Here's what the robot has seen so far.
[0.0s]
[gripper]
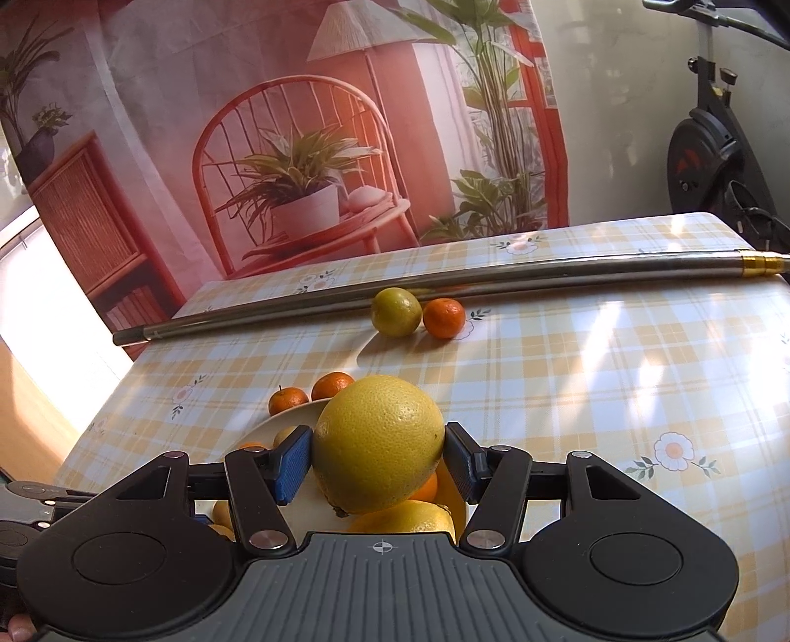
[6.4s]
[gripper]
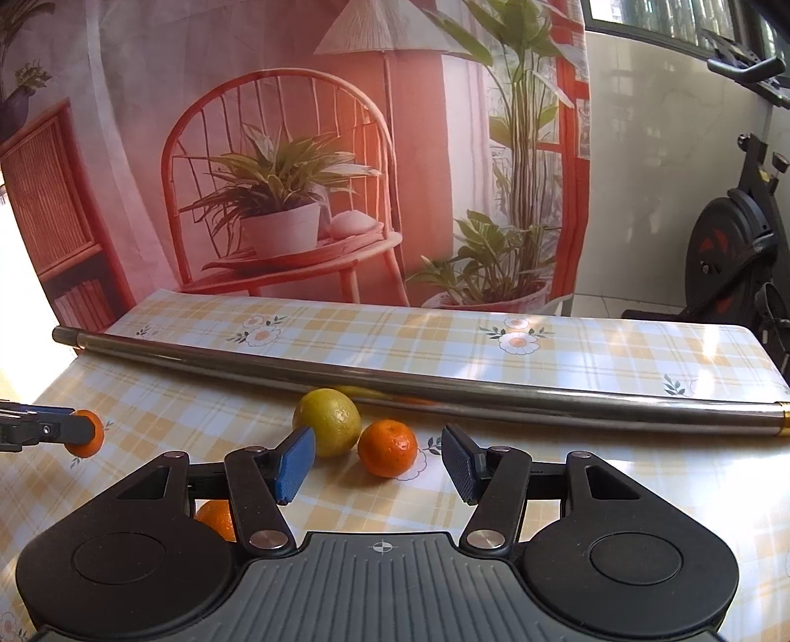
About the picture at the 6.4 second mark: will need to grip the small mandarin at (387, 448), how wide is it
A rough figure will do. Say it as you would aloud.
thirty-eight millimetres

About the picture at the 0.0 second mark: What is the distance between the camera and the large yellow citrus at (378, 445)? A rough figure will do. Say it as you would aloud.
one hundred fourteen millimetres

